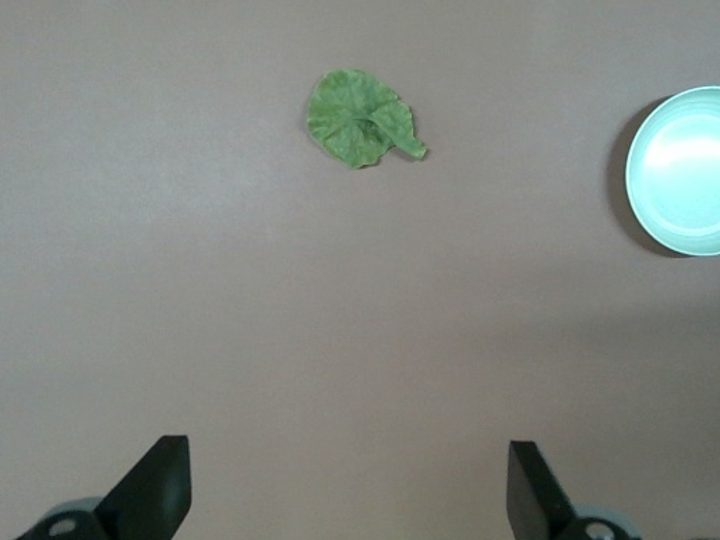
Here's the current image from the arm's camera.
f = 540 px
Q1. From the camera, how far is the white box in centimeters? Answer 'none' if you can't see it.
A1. none

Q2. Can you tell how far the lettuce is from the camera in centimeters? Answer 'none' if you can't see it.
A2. The lettuce appears at a camera distance of 63.4 centimeters.

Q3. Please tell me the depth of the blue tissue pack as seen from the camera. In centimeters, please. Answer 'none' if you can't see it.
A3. none

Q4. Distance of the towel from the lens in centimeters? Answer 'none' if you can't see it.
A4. none

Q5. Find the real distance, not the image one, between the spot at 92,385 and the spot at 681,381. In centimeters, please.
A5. The direct distance between the spot at 92,385 and the spot at 681,381 works out to 74.6 centimeters.

